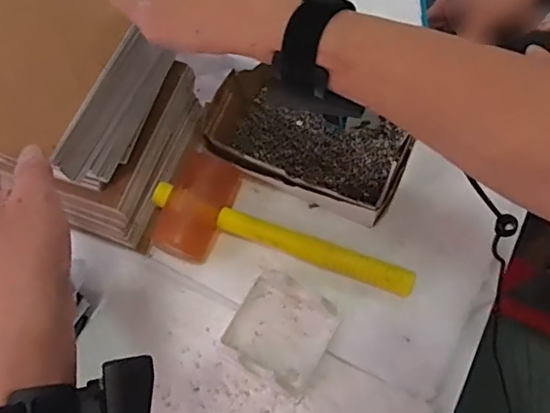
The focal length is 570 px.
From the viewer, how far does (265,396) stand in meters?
0.644

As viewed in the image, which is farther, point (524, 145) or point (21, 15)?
point (21, 15)

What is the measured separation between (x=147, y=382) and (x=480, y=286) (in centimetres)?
46.1

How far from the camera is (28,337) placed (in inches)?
12.51

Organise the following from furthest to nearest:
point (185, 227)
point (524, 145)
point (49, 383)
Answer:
point (185, 227)
point (49, 383)
point (524, 145)

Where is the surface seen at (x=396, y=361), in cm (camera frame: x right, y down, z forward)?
(13.9, 17.7, 65.5)

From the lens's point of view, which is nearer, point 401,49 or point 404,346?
point 401,49

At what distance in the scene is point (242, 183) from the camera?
0.734m

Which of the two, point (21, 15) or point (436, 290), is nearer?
point (21, 15)

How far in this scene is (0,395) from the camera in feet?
1.003

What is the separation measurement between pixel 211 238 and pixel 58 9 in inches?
11.44

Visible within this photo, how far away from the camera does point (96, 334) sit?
2.230 feet

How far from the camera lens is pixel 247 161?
67.4 centimetres

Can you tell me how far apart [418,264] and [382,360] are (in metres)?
0.124

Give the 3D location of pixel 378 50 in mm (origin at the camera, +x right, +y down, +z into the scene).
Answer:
(57, -86, 313)

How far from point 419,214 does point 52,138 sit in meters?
0.433

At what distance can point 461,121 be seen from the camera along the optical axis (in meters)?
0.302

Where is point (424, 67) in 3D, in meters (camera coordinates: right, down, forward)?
(0.081, -0.075, 0.304)

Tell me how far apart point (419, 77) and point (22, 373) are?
26.3 centimetres

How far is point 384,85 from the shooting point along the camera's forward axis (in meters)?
0.320

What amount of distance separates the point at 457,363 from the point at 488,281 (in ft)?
0.344

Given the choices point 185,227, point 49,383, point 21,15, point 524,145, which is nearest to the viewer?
point 524,145

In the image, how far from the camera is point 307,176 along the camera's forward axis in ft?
2.306
